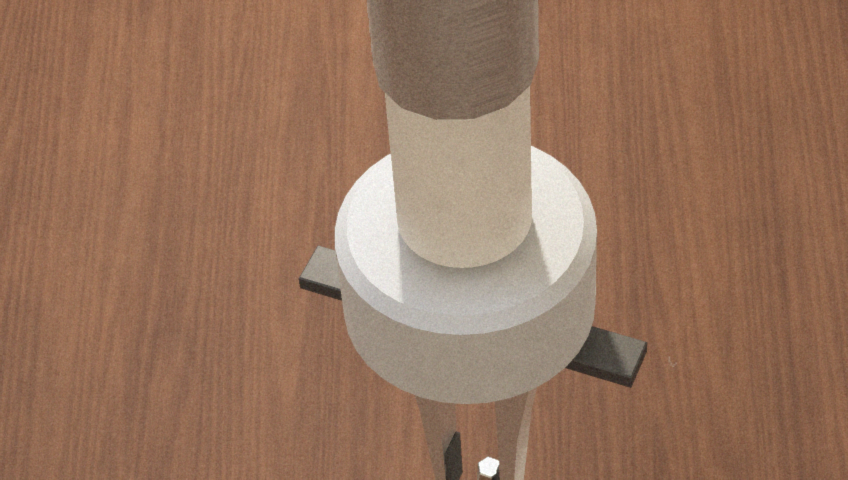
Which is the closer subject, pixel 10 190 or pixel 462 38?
pixel 462 38

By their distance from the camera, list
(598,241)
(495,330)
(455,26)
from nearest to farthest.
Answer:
(455,26) < (495,330) < (598,241)

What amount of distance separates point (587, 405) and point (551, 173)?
0.309 m

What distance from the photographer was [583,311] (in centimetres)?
62.6

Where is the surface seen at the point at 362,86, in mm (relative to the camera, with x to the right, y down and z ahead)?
(-30, -74, 1002)

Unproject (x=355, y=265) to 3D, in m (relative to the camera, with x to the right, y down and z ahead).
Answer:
(-0.020, 0.008, 0.614)

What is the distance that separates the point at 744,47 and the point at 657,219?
10.8 cm

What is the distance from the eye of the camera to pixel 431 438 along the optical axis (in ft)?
2.328

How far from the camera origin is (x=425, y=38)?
533mm

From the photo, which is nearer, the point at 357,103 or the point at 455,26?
the point at 455,26

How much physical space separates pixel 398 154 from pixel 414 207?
1.9 centimetres

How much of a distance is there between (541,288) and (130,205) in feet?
1.327

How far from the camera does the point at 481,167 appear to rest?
57.4 centimetres

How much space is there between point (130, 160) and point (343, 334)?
0.449 ft

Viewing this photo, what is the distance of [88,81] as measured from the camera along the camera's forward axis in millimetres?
1001

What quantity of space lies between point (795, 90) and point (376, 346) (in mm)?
442

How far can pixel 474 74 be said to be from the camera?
0.542 m

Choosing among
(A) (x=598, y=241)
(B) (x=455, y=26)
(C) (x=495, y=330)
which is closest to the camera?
(B) (x=455, y=26)

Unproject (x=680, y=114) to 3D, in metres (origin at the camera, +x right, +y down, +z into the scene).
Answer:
(0.124, -0.061, 0.998)

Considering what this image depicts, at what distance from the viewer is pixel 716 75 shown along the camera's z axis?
39.72 inches

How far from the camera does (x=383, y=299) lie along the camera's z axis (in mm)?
606

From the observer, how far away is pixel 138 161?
38.59 inches
